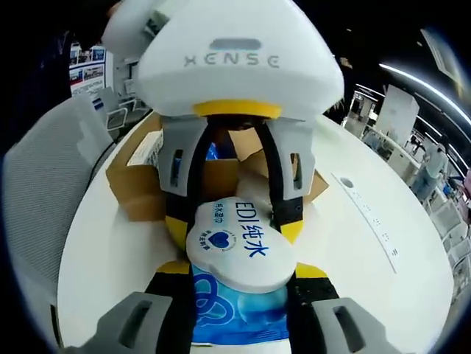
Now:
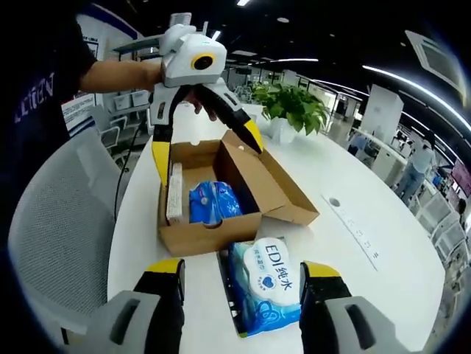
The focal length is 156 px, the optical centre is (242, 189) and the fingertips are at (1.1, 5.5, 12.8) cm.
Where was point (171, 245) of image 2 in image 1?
[122, 197]
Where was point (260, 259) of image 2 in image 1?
[221, 212]
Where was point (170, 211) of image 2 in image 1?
[132, 161]
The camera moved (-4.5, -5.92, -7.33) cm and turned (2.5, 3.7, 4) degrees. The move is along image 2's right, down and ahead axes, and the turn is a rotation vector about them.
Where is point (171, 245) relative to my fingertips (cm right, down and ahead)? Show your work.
In image 1: (122, 197)
Lens distortion: too large to triangulate
Depth ≈ 21.1 cm
Right of the camera ≈ -10.9 cm
Down from the camera ≈ 8.5 cm
From the fingertips = (right, down, depth) - fingertips = (-10.9, 8.5, 21.1) - (1.1, 5.5, 12.8) = (-12.0, 3.0, 8.3) cm
Between the fingers? no
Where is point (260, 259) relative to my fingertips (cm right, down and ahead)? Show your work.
In image 1: (221, 212)
Lens distortion: small
Without the rotation = (221, 212) rotated by (-2.5, -3.7, -4) degrees = (212, 221)
Shift in x = 212 - 260 = -48 px
Pixels from centre = 212 - 242 = -30 px
Depth = (focal length · move right - pixels from centre · move ahead) / shift = (156 · (-4.5) - (-30) · (-7.33)) / (-48) = (-702 - 219.9) / (-48) = -921.9 / (-48) = 19.2 cm
Right of the camera ≈ 2.4 cm
Down from the camera ≈ 9.2 cm
From the fingertips = (right, down, depth) - fingertips = (2.4, 9.2, 19.2) - (1.1, 5.5, 12.8) = (1.3, 3.7, 6.4) cm
Between the fingers? no
